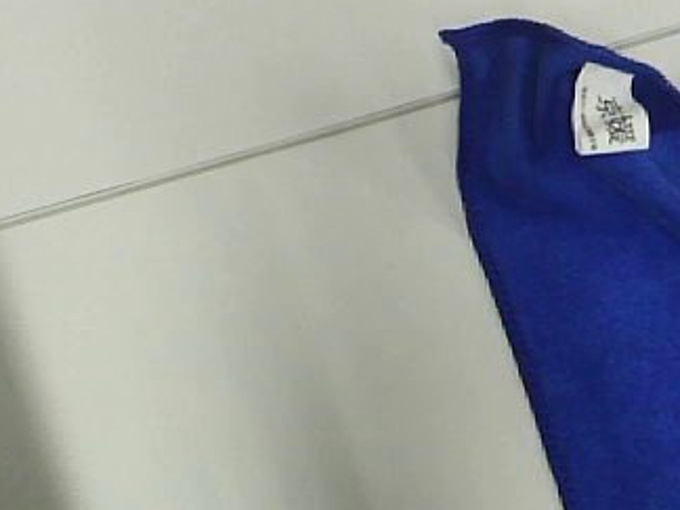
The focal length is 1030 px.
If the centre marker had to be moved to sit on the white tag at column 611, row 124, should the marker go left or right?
Right.

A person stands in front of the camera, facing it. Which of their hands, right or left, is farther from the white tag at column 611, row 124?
Right.

